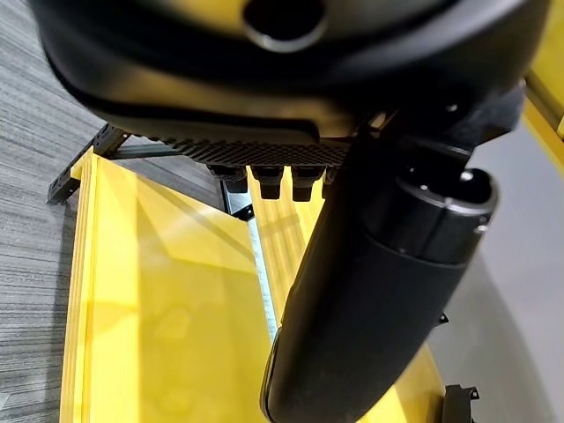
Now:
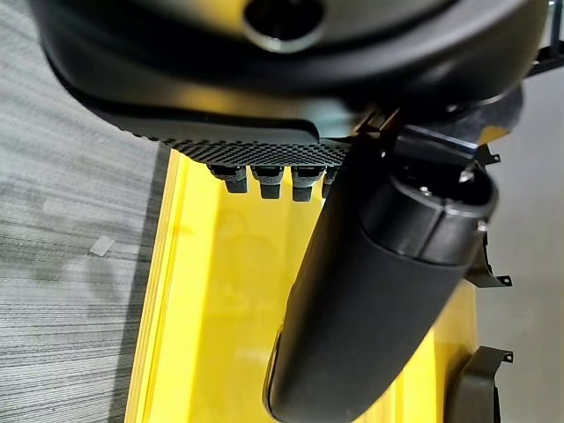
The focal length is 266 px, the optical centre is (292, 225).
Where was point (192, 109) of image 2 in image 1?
on the gripper
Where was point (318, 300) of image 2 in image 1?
on the gripper
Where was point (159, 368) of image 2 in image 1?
out of view
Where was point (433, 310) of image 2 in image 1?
on the gripper
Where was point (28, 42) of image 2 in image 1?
out of view
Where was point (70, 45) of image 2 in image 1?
on the gripper
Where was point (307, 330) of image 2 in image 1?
on the gripper
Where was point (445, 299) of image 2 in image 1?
on the gripper
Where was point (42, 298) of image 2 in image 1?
out of view
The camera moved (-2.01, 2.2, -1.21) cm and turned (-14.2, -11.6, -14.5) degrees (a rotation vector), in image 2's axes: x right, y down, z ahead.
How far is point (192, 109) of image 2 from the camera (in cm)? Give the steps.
In image 1: it moves with the camera, so can't triangulate
Estimated depth ≈ 5.4 cm
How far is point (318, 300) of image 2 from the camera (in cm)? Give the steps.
In image 1: it moves with the camera, so can't triangulate
Estimated depth ≈ 6.8 cm
